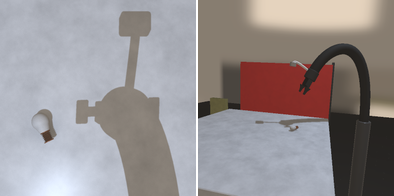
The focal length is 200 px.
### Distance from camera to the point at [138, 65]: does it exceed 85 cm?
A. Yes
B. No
B

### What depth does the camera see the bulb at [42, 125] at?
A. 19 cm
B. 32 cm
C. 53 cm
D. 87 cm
B

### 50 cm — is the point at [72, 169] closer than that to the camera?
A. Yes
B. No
A

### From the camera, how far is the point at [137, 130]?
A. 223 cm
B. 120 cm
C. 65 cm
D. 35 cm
D

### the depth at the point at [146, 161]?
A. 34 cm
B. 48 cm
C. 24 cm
A

